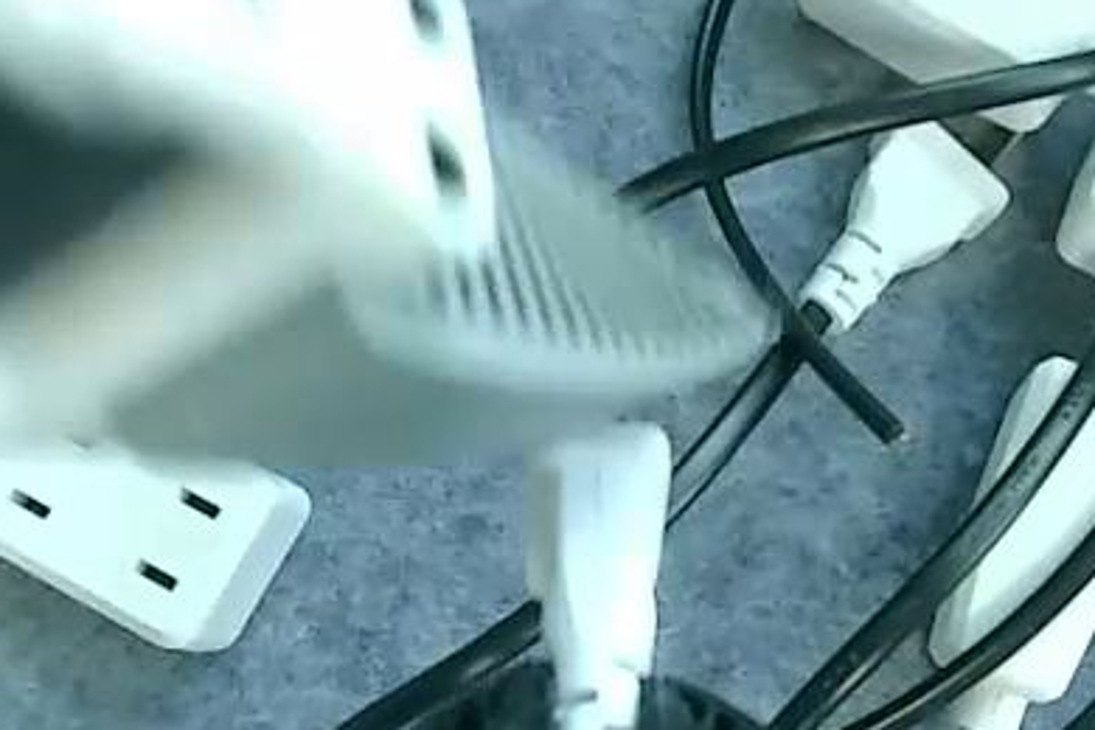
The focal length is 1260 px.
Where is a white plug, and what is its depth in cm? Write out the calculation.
Position in the image: (172, 551)
Edges: (21, 449), (268, 589)
Apparent span = √((268 - 21)² + (589 - 449)²) = 284 px
Actual span ≈ 4.2 cm
Distance = focal length × actual span / apparent span = 1260 × 4.2 / 284 = 18.6 cm
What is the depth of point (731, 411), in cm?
19.6
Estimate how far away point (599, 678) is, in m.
0.123
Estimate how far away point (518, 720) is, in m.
0.117
